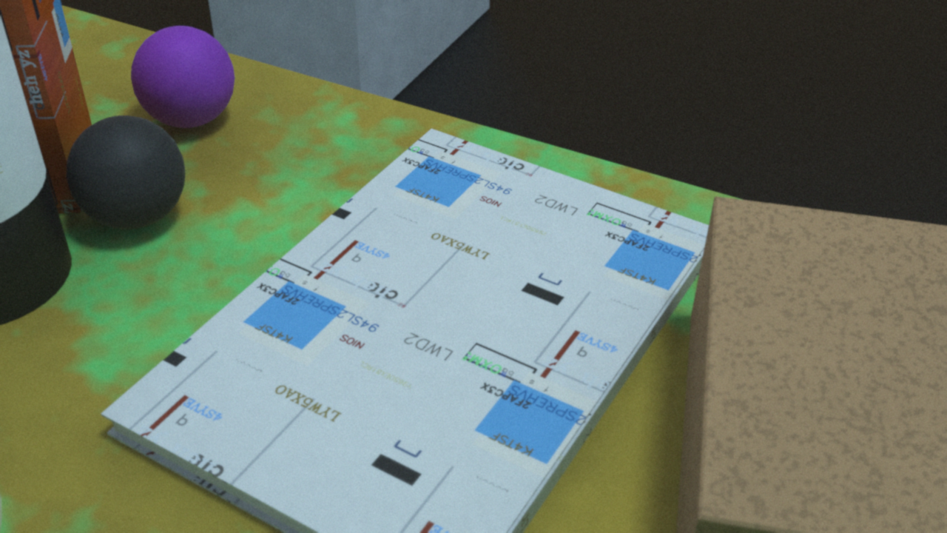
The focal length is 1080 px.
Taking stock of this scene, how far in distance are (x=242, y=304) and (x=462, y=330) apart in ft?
0.250

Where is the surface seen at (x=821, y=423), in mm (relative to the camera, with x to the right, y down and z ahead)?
(89, 40, 274)

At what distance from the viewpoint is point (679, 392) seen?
354 millimetres

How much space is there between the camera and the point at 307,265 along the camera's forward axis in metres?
0.386

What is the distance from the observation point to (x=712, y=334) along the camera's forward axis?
299mm

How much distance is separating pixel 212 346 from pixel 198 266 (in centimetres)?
5.5

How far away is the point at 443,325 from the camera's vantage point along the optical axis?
0.363 meters

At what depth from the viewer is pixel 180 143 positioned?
46.0cm

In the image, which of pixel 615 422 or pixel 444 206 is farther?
pixel 444 206

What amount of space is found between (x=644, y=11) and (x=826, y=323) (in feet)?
5.701

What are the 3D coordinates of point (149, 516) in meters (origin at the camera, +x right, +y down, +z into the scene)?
(-0.094, 0.073, 0.314)

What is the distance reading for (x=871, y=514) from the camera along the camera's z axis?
0.253 meters

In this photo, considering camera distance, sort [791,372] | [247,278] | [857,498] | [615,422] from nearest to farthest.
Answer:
[857,498]
[791,372]
[615,422]
[247,278]

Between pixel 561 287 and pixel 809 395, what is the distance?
0.115 metres

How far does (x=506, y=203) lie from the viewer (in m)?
0.415

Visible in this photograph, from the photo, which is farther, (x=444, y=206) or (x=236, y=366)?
(x=444, y=206)

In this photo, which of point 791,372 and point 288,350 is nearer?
point 791,372

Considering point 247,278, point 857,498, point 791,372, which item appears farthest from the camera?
point 247,278

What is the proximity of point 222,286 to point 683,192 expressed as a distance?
18.7 centimetres

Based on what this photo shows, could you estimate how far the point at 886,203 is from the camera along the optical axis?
152.6 cm

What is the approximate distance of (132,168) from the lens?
38.8cm

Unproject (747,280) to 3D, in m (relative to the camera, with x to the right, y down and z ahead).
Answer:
(0.080, 0.004, 0.316)

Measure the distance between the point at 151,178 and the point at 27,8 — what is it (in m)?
0.070
